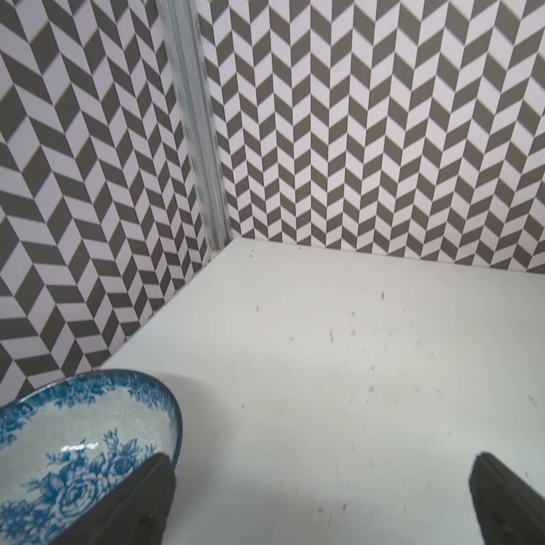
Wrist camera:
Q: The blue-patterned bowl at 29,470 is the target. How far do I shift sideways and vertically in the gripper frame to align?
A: Shift 19 cm left and 12 cm down.
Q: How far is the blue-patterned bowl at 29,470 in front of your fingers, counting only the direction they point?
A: I'd say 7 cm.
